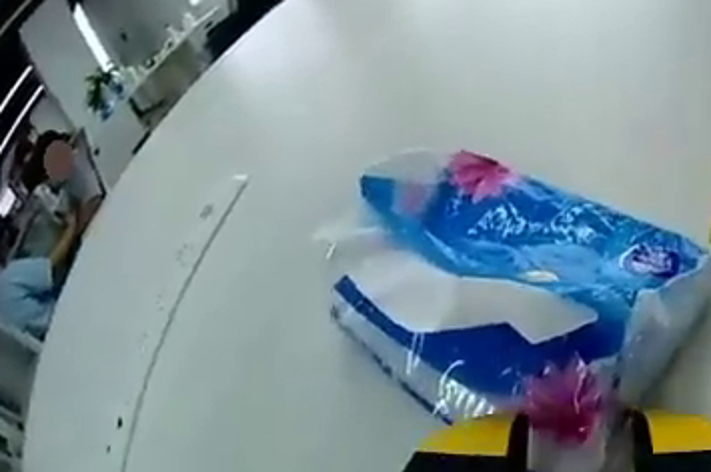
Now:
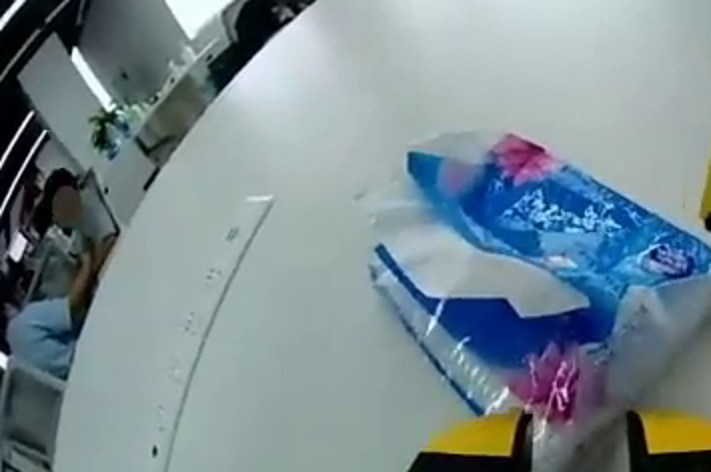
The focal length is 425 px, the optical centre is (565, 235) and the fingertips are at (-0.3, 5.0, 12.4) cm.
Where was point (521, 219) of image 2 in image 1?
[487, 236]
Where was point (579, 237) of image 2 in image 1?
[554, 247]
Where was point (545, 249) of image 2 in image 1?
[520, 264]
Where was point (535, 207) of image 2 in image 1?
[501, 222]
